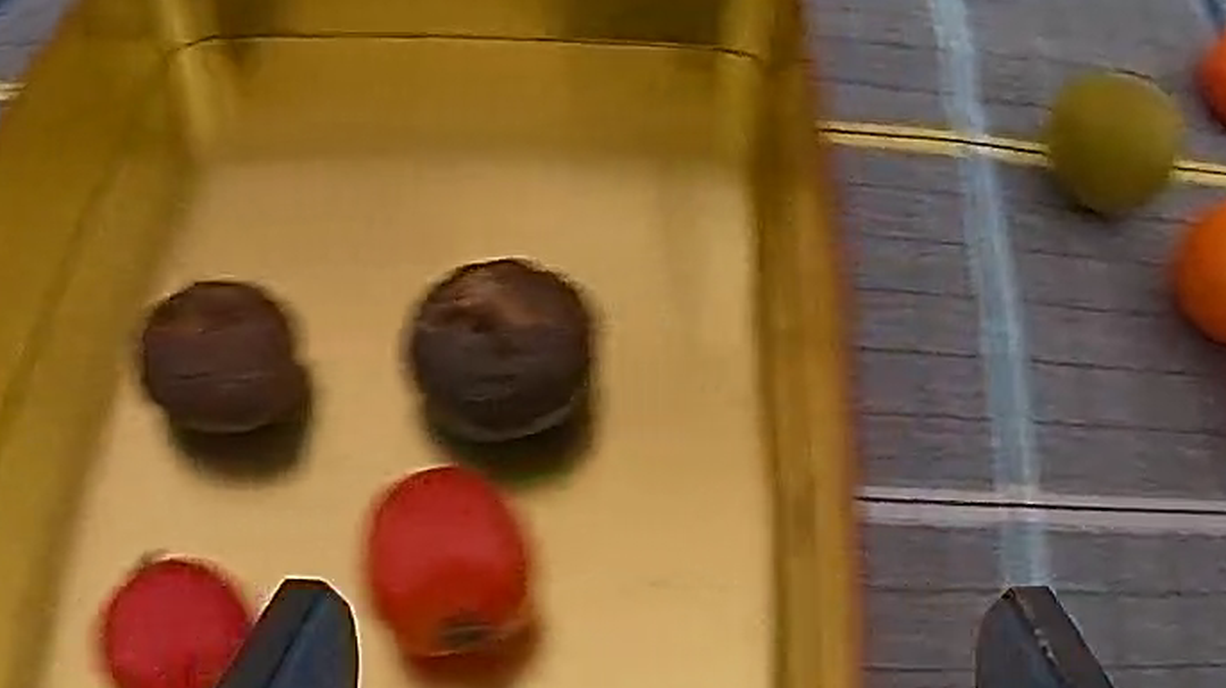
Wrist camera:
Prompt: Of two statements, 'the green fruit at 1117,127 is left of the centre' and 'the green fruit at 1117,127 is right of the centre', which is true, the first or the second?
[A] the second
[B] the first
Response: A

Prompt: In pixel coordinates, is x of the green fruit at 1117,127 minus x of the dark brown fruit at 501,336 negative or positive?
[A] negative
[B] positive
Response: B

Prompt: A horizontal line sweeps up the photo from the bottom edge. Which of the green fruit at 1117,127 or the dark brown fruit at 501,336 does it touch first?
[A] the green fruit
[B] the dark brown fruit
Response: B

